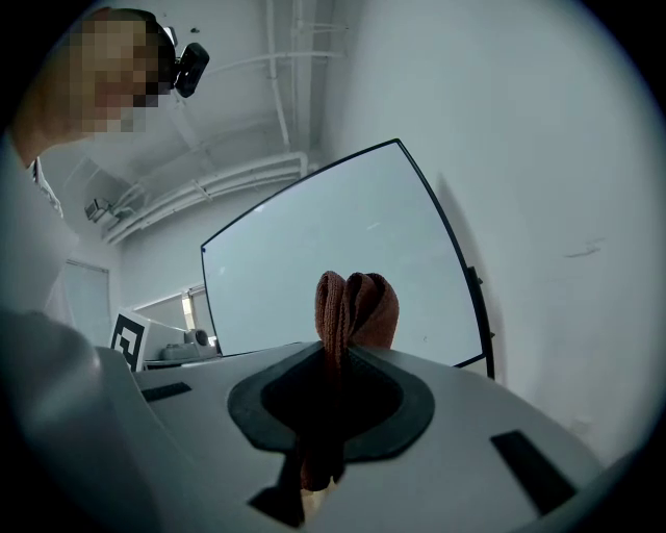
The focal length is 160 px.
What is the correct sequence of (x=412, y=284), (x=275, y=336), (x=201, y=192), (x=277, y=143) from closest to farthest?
(x=412, y=284) < (x=275, y=336) < (x=201, y=192) < (x=277, y=143)

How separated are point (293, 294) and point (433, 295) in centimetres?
50.2

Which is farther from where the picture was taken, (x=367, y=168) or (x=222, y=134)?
(x=222, y=134)

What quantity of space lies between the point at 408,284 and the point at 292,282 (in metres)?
0.423

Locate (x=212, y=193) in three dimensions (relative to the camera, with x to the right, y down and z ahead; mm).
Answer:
(-1641, -971, 1697)

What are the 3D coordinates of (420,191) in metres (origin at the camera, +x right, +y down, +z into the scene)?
(0.314, -0.270, 0.499)

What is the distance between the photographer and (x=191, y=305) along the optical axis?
1789 mm

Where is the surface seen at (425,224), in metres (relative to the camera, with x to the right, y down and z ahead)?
(0.311, -0.140, 0.489)

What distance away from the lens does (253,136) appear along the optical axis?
1859 millimetres

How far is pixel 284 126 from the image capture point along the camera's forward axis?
57.86 inches

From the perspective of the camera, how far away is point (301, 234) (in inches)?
24.16

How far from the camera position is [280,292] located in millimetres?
615

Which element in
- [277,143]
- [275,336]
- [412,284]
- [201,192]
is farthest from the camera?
[277,143]

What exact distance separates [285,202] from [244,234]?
26.7 cm

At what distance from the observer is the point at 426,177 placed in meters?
0.700

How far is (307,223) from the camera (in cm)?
61.1

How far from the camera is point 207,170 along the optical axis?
6.279 ft

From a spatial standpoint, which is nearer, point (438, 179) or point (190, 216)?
point (438, 179)

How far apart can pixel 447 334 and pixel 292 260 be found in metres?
0.624

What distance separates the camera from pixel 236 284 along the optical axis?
2.259ft

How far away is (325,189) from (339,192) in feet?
0.211

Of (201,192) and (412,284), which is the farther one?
(201,192)

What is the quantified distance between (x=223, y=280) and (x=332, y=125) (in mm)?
2135
